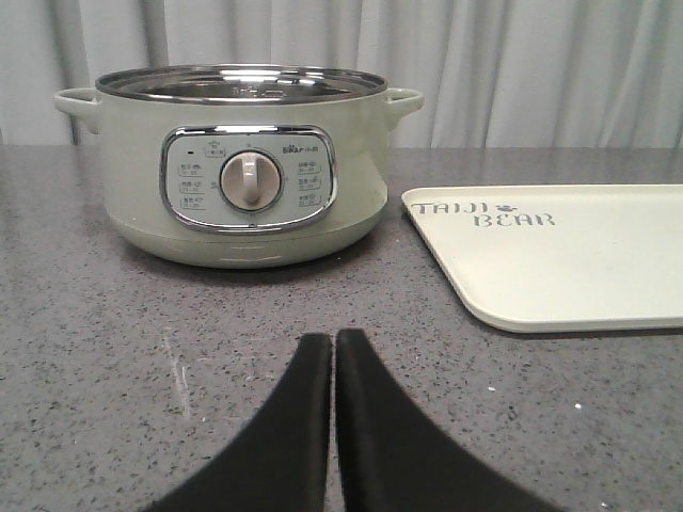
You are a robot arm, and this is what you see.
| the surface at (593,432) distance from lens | 0.265 meters |
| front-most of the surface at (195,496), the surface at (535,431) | The surface at (195,496) |
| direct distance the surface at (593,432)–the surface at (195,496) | 0.261 meters |
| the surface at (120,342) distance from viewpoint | 0.329 meters |
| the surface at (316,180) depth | 0.371 meters |
